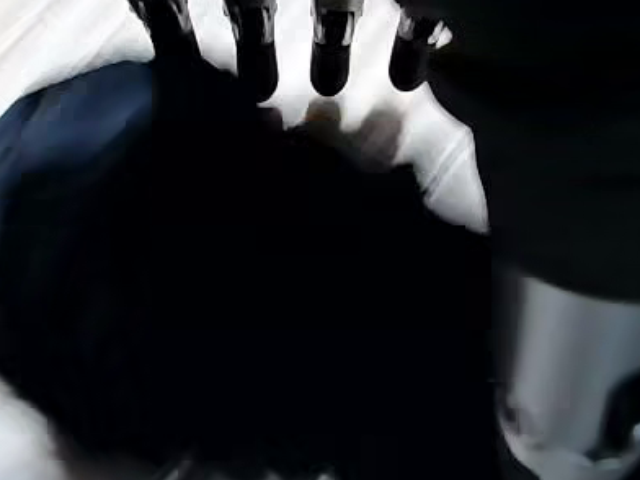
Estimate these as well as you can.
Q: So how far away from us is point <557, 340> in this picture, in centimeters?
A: Roughly 7.3 cm from the viewpoint.
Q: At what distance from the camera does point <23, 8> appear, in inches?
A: Depth: 8.3 in.
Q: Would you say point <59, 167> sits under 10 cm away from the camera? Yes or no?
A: No
